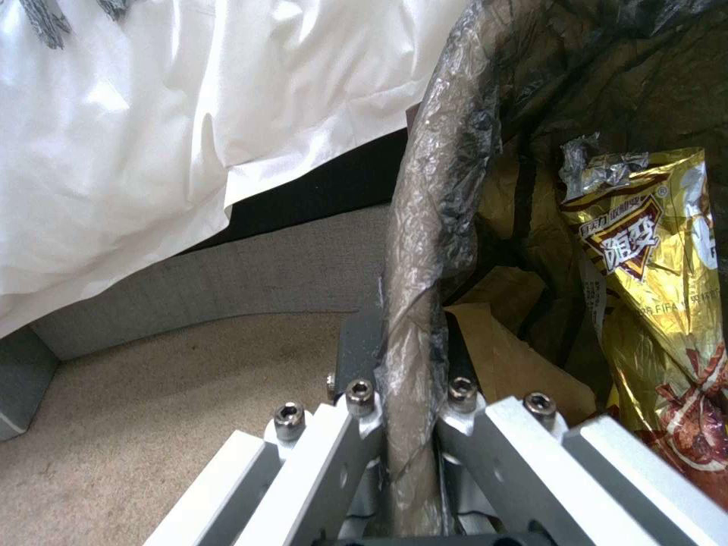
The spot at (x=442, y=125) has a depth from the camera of 112 mm.
